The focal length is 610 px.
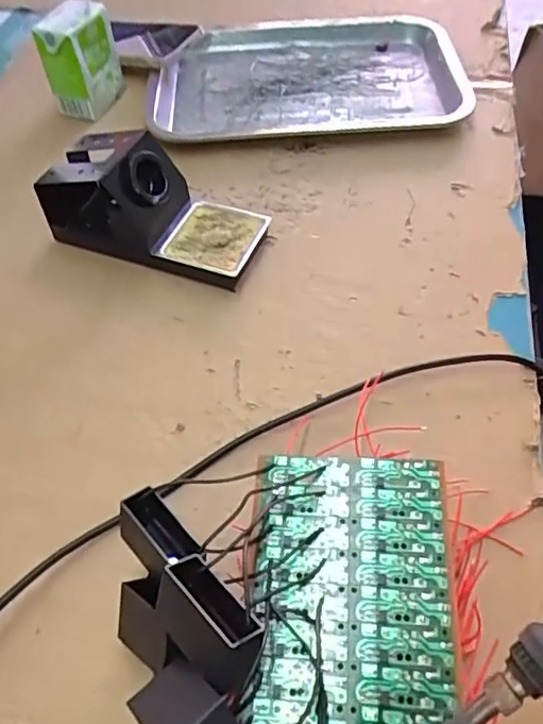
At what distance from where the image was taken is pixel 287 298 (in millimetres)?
450

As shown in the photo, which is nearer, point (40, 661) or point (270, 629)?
point (270, 629)

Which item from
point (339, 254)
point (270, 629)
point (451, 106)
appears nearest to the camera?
point (270, 629)

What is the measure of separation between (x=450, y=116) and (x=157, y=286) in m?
0.318

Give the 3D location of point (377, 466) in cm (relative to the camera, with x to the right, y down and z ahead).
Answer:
(5.4, 5.3, 31.4)

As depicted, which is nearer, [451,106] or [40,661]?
[40,661]

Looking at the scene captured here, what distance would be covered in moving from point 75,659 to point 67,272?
0.937 feet

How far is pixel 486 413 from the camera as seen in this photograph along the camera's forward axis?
1.266 ft

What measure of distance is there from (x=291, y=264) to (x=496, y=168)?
216mm

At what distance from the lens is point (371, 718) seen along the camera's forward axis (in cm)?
25.2

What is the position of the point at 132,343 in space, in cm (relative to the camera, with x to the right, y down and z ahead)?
(-9.8, -1.3, 43.5)

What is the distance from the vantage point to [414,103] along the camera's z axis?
23.32 inches

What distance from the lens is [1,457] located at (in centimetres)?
39.4

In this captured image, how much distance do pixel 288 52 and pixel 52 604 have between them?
1.870 feet

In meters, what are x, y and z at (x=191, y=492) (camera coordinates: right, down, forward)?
(-0.047, 0.077, 0.364)

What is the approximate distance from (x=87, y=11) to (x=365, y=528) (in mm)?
522

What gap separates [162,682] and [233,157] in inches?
17.03

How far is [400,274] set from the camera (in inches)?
18.32

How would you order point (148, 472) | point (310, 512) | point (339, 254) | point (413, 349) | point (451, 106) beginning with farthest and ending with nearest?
point (451, 106)
point (339, 254)
point (413, 349)
point (148, 472)
point (310, 512)

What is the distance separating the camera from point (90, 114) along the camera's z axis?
0.591 m

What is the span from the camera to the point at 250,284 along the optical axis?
460mm

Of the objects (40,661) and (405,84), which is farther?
(405,84)

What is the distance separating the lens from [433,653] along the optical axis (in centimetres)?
26.2
